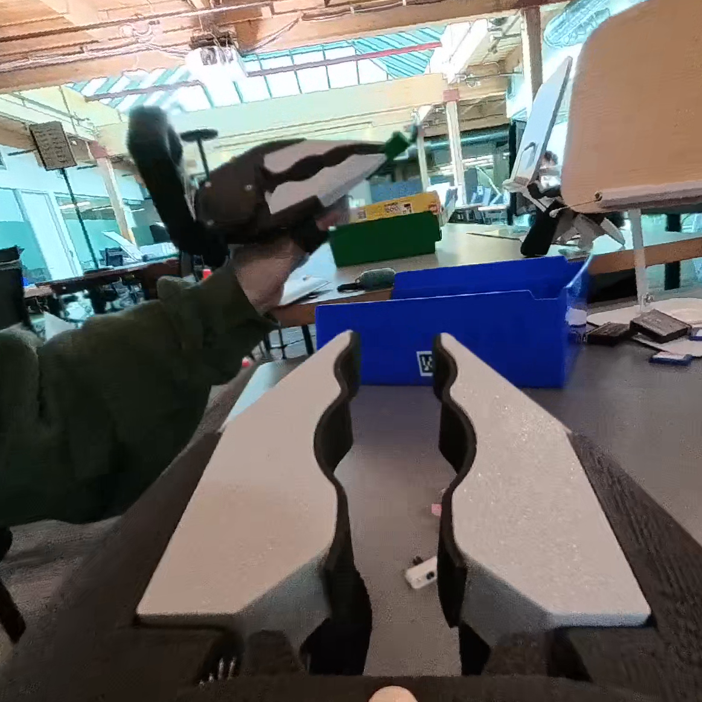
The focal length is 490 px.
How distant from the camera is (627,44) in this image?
0.583m

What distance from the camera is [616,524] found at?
70 mm

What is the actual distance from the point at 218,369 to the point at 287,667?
41.2 cm

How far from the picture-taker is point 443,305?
48.6 centimetres

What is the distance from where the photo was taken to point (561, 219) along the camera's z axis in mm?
826

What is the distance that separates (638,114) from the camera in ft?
1.861

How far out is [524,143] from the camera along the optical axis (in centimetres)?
112.1

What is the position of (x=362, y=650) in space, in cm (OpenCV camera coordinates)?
(0.7, 14.3, 22.2)

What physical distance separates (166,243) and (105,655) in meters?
5.560

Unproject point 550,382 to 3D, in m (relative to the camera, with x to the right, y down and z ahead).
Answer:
(0.201, 0.033, 0.464)

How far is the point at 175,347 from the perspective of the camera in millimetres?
435

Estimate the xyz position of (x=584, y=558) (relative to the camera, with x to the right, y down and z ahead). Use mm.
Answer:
(34, 30, 66)

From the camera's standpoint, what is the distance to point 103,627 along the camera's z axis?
6.4 centimetres

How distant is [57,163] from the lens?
4.235 meters
